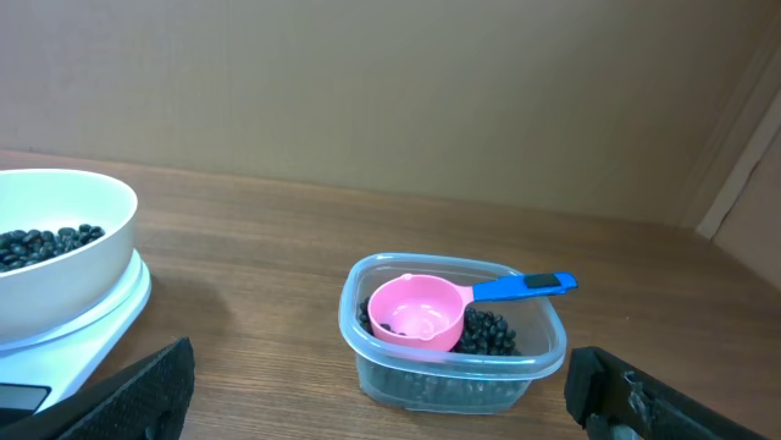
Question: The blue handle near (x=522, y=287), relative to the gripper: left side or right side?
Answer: right

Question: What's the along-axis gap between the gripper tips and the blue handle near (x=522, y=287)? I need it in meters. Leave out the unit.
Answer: 0.181

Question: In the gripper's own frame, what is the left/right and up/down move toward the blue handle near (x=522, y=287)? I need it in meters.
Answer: right by 0.103; down by 0.101

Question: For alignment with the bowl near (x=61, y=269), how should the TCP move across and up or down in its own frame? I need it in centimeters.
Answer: left by 20.2; down by 5.8

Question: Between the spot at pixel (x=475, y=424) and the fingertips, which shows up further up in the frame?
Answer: the fingertips

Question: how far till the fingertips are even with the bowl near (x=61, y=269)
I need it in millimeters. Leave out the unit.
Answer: 134

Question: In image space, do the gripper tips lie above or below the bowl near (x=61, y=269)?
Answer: below

